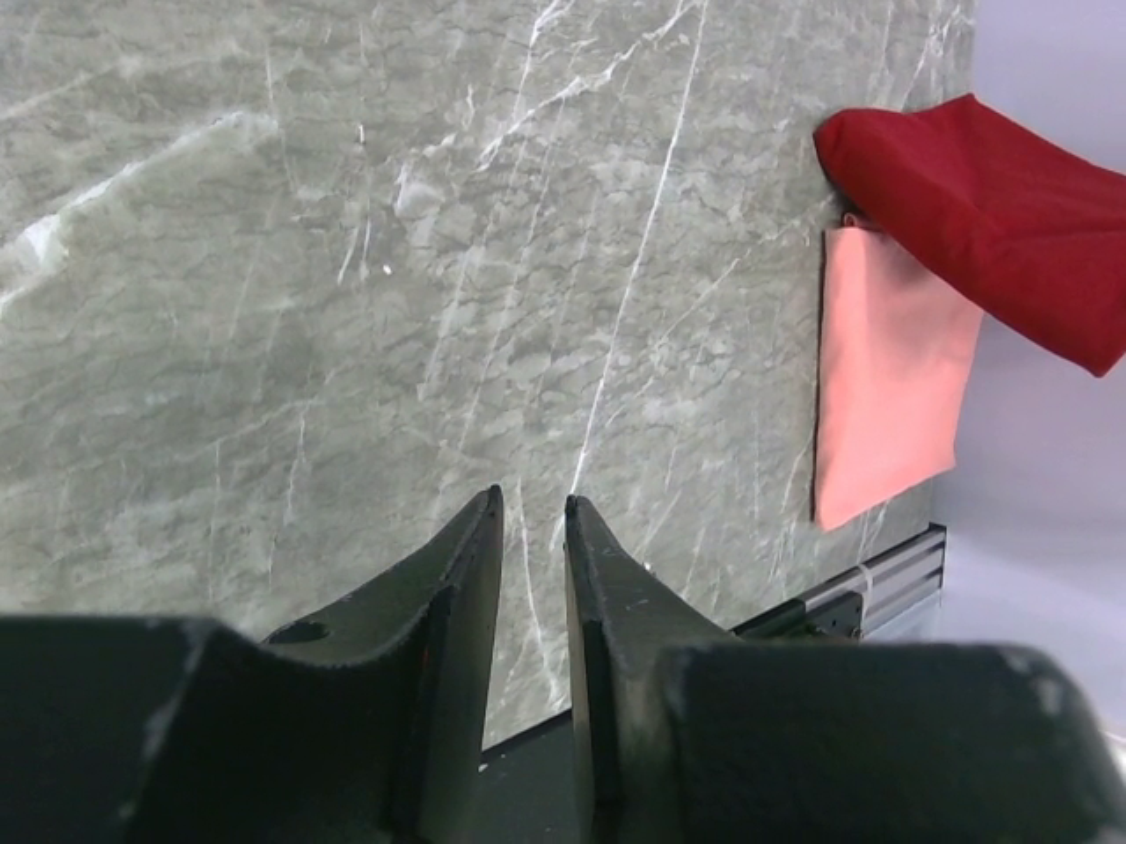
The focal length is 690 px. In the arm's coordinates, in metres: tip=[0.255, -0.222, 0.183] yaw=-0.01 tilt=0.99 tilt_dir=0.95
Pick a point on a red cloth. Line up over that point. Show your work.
Red cloth: pixel (1007, 215)
Spot straight below the gripper: (269, 427)
Gap right in the image ≈ 0.415 m
Gap up in the image ≈ 0.119 m
Image right, in the arm's axes = (cos(yaw), sin(yaw)) = (cos(-0.01), sin(-0.01)) = (1.000, -0.010)
Image up, in the arm's axes = (-sin(yaw), cos(yaw)) = (0.010, 1.000)
Move = gap right · image right + gap up · image up = 0.415 · (1.000, -0.010) + 0.119 · (0.010, 1.000) = (0.416, 0.115) m
Target = tip + move = (0.255, -0.222) + (0.416, 0.115) = (0.671, -0.107) m
Length of the move = √(0.416² + 0.115²) = 0.432 m
Already lined up (within 0.02 m)? 0.432 ≥ 0.02, so no
